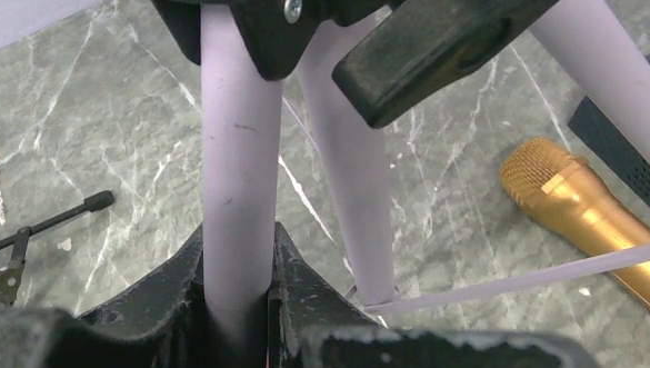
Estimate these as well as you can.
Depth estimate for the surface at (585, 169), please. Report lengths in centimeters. About 31.1 centimeters.
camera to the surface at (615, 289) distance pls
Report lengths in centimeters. About 31.7 centimeters.
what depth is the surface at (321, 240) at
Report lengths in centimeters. About 34.4 centimeters.
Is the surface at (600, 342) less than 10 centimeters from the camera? Nope.
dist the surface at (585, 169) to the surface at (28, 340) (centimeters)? About 33.2 centimeters.
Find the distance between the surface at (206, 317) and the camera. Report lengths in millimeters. About 90 millimeters.
